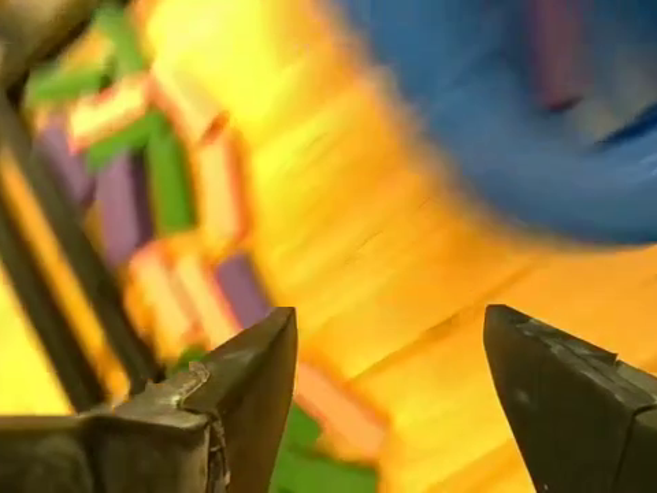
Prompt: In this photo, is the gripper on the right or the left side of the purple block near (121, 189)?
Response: right

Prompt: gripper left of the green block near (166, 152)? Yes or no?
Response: no

